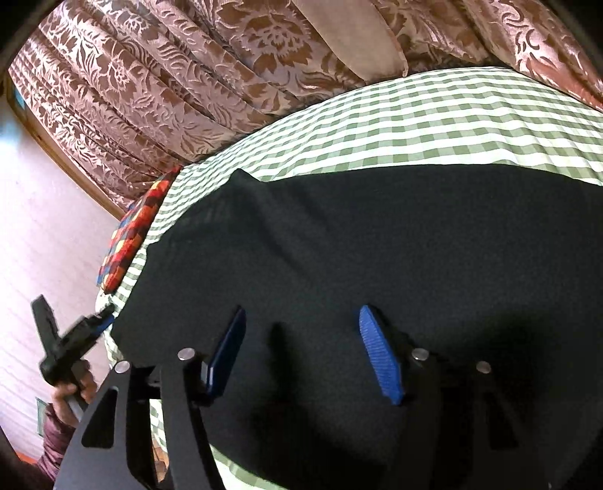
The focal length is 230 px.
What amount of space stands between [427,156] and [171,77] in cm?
52.7

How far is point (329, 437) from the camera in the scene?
3.43 inches

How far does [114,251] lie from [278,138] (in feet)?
1.889

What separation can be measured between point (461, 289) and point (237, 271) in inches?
6.35

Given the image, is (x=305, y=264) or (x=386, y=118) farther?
(x=386, y=118)

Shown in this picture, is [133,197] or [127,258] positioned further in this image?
[133,197]

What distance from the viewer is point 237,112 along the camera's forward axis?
0.430 metres

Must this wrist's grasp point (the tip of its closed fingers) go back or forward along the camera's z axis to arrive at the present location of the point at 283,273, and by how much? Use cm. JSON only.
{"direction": "forward", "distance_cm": 2.9}

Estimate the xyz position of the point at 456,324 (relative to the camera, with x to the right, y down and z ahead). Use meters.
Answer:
(0.075, 0.035, 0.088)

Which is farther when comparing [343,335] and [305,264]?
[305,264]

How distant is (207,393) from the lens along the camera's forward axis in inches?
2.43

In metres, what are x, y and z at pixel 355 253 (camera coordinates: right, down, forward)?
(0.033, 0.000, 0.138)

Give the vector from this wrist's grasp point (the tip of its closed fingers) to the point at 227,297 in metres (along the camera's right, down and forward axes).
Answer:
(-0.061, 0.000, 0.050)

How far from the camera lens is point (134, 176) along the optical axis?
0.694 meters

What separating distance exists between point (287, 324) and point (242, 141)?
47.0 centimetres

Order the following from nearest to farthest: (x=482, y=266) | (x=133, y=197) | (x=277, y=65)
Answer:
(x=482, y=266) → (x=277, y=65) → (x=133, y=197)

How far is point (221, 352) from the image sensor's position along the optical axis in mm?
82

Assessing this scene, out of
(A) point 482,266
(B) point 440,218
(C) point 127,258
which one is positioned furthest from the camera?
(C) point 127,258

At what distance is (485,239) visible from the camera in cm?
9.7

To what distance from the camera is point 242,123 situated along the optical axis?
46.6cm

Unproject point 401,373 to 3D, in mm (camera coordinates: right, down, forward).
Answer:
(34, 40, 64)

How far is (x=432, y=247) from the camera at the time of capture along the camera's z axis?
114mm

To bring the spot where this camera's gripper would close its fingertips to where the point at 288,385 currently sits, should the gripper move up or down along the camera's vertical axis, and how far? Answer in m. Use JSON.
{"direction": "down", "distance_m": 0.039}

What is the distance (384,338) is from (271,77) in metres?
0.453

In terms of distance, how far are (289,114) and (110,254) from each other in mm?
679

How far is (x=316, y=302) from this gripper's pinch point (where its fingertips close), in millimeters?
12

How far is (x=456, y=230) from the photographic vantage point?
10.9 centimetres
